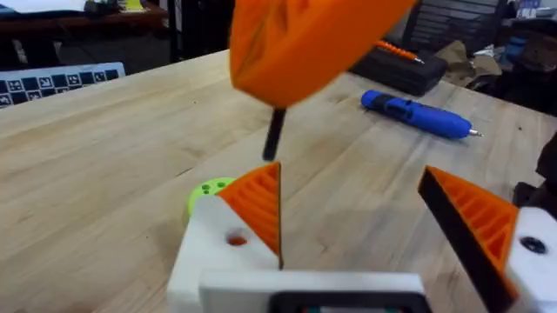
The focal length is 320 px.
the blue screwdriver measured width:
5 centimetres
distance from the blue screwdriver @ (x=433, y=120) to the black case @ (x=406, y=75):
20 centimetres
